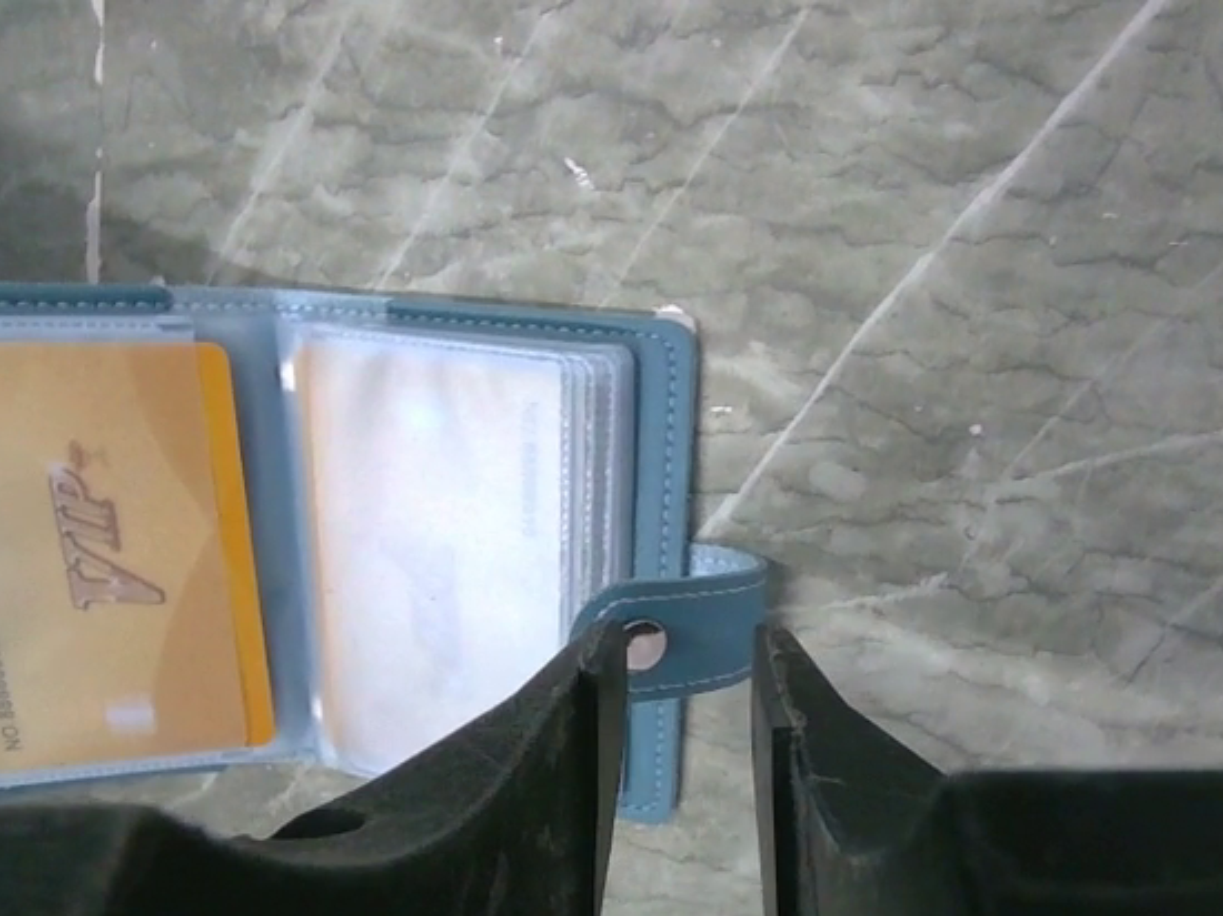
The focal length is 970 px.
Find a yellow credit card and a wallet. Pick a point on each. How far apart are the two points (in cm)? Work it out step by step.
Yellow credit card: at (61, 439), depth ≈ 17.1 cm
Wallet: at (245, 521), depth ≈ 18.5 cm
Offset across the image ≈ 3.0 cm
Depth offset = 18.5 - 17.1 = 1.4 cm
Distance = √(offset across the image² + depth offset²) = √(3.0² + 1.4²) = 3.3 cm
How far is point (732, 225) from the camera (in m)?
0.163
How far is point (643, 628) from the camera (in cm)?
16.4
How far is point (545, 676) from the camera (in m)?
0.124
